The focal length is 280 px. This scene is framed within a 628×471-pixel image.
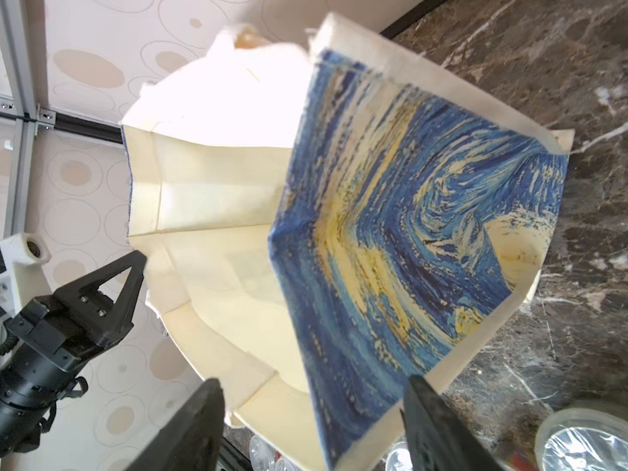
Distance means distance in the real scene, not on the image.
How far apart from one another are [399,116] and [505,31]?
0.999 feet

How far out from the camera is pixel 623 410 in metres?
0.23

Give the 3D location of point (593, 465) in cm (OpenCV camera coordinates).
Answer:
(19.6, 15.1, 20.3)

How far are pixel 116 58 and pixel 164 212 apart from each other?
0.38 meters

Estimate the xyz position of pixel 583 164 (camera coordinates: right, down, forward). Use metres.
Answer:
(0.243, -0.060, 0.256)

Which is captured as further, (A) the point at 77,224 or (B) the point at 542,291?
(A) the point at 77,224

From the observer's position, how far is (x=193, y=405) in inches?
3.12

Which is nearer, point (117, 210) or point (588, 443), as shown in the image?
point (588, 443)

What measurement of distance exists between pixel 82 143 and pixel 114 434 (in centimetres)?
66.2

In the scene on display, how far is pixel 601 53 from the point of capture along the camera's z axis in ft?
0.82

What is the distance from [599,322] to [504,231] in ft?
0.33

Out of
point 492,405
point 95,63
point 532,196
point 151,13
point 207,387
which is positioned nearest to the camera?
point 207,387

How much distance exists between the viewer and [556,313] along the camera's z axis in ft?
0.88

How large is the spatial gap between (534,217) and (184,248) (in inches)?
13.94

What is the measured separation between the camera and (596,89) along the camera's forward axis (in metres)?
0.25

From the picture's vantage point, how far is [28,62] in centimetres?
44.6

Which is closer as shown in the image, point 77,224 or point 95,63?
point 95,63

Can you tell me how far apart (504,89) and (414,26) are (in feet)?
0.53

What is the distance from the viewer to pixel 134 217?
30.3cm

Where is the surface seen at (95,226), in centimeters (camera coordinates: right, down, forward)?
(-53.8, -2.2, 69.7)

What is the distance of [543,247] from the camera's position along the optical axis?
10.37 inches

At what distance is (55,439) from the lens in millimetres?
619

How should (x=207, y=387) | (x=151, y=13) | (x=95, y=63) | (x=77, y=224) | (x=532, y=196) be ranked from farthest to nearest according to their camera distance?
1. (x=77, y=224)
2. (x=95, y=63)
3. (x=151, y=13)
4. (x=532, y=196)
5. (x=207, y=387)
